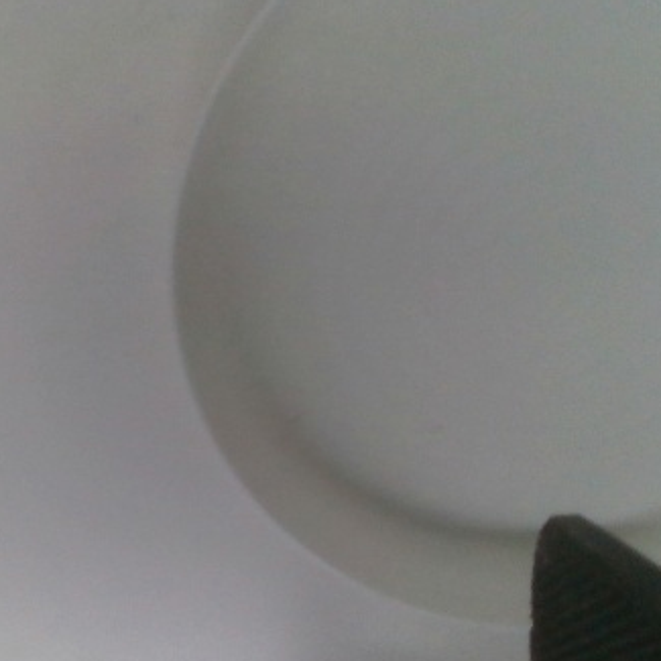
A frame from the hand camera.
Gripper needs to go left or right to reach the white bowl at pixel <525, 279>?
That's right.
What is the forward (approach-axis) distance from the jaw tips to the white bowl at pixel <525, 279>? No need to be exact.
Something like 11 centimeters.
